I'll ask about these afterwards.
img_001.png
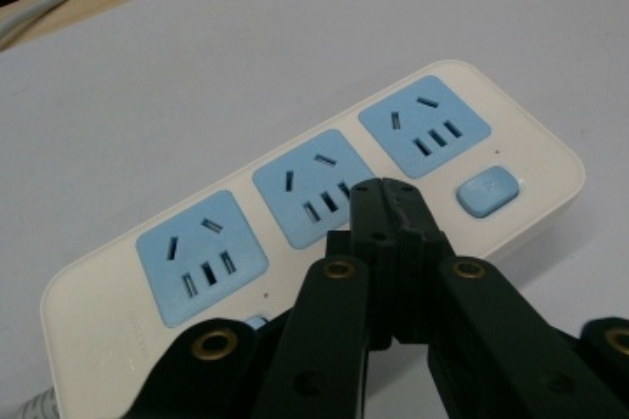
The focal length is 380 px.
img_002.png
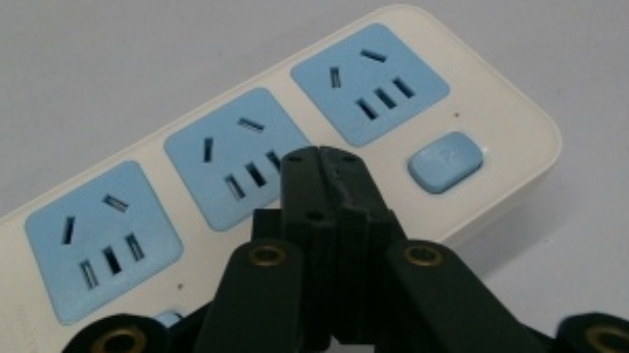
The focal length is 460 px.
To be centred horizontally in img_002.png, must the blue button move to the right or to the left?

left

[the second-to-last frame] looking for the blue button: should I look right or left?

right

